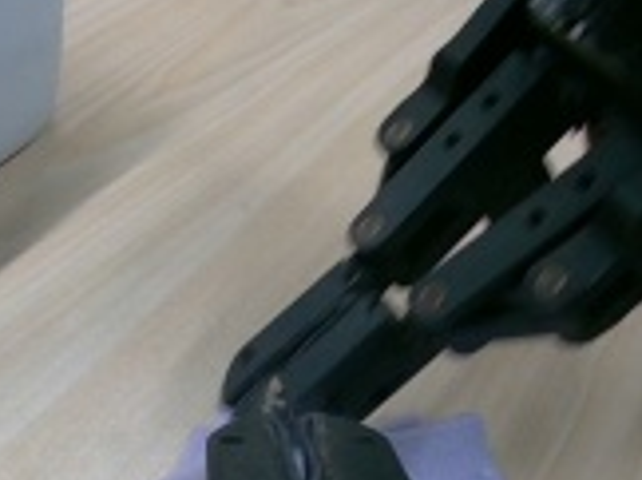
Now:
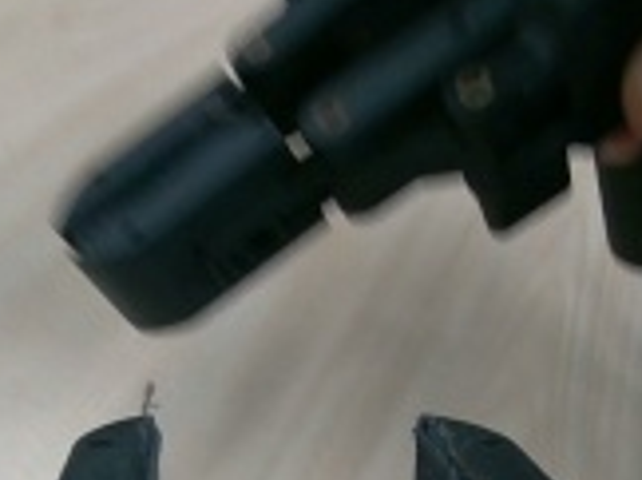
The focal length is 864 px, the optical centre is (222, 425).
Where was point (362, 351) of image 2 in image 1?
hidden
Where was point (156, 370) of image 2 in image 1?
hidden
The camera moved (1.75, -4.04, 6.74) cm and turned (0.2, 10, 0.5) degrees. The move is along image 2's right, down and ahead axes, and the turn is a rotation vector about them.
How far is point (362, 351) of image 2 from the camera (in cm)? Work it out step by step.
Match in image 1: hidden, so can't triangulate
Depth ~ 24.2 cm
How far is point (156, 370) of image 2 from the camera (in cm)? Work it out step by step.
Match in image 1: hidden, so can't triangulate
Depth ~ 21.4 cm
